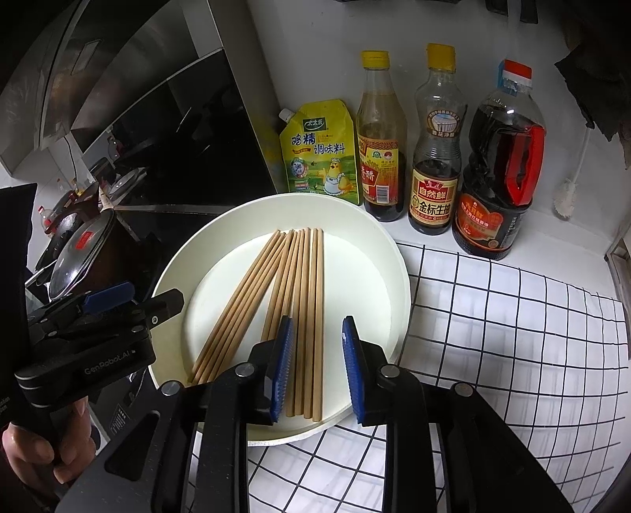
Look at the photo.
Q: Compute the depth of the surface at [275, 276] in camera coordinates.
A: About 12 inches.
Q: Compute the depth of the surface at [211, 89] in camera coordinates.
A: About 10 inches.
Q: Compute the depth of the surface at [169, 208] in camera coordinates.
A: About 21 inches.
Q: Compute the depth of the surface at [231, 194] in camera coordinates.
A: About 17 inches.
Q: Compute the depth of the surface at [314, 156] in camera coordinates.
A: About 14 inches.
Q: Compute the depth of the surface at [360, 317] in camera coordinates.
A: About 10 inches.
